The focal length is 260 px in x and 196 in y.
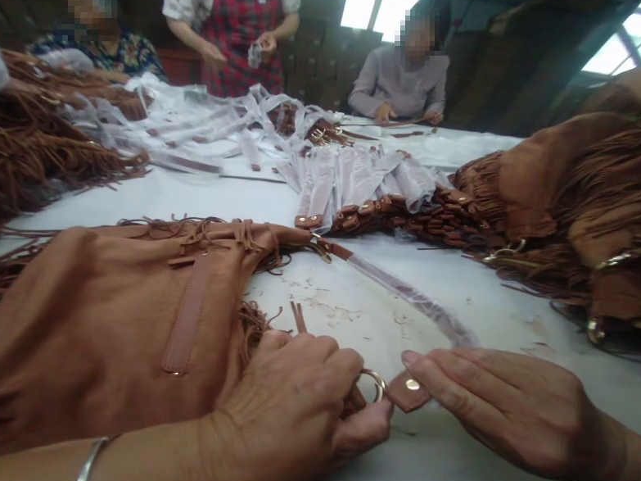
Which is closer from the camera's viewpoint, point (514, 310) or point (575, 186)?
point (514, 310)

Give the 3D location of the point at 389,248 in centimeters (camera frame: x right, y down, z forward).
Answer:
(11.5, 2.0, 45.1)

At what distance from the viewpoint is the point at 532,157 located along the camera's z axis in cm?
45.9

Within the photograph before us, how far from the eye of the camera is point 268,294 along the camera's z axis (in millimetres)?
304

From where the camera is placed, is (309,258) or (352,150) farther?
(352,150)

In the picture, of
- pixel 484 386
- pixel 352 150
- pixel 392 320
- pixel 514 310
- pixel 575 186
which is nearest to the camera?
pixel 484 386

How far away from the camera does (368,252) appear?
42.8 centimetres

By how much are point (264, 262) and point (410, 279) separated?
211mm

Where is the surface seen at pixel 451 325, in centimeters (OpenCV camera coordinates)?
(11.5, 10.0, 23.1)

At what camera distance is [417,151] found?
947mm

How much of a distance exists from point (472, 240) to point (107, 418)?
1.750 feet

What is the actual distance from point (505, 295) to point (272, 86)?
1626 millimetres

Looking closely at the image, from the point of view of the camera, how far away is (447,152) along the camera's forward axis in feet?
3.216

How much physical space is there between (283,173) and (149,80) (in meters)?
0.750

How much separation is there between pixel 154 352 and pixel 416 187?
16.21 inches

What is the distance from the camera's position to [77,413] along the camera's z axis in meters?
0.147

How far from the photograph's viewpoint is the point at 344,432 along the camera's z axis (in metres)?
0.138

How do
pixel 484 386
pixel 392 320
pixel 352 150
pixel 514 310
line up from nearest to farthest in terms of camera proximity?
pixel 484 386 < pixel 392 320 < pixel 514 310 < pixel 352 150

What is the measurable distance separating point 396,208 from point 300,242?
0.616ft

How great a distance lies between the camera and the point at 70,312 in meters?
0.194

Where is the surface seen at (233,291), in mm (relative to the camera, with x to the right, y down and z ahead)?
(-88, 70, 253)

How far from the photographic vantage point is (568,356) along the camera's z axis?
1.017ft

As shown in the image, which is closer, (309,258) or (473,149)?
(309,258)
